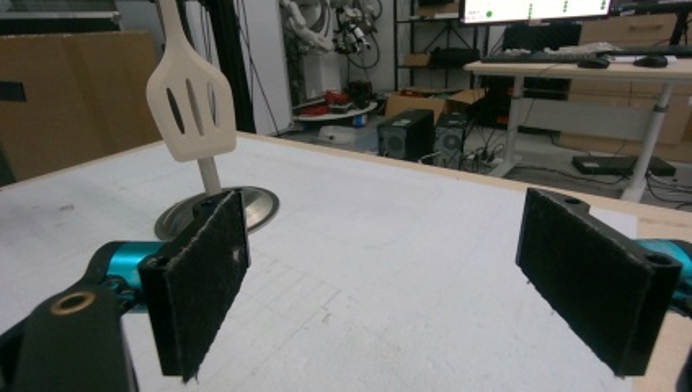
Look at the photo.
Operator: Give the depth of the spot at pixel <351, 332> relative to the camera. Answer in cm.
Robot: around 25 cm
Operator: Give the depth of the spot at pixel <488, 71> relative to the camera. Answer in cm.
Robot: around 147 cm
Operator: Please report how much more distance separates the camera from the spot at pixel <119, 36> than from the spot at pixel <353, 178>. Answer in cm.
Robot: around 131 cm
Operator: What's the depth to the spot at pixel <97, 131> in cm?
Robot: around 183 cm
